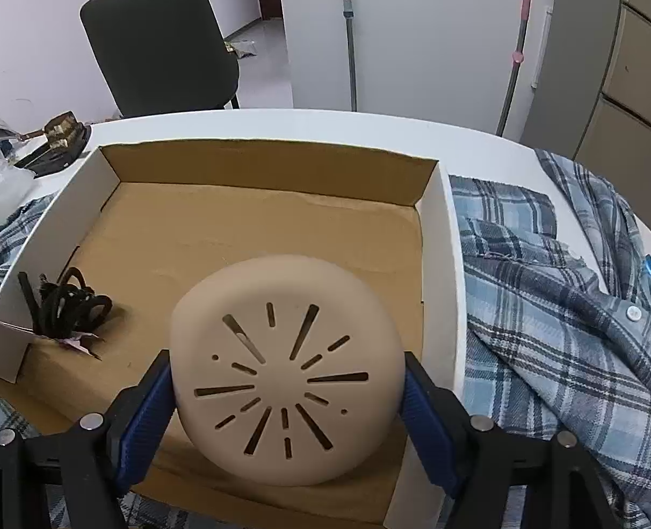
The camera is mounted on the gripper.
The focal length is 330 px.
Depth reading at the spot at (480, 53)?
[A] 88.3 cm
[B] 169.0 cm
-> A
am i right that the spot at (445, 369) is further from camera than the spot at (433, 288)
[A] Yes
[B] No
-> B
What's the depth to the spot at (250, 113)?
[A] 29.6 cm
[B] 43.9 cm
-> A
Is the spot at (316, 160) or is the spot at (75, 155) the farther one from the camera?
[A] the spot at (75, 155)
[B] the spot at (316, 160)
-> A
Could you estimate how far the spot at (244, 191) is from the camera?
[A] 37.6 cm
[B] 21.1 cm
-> B
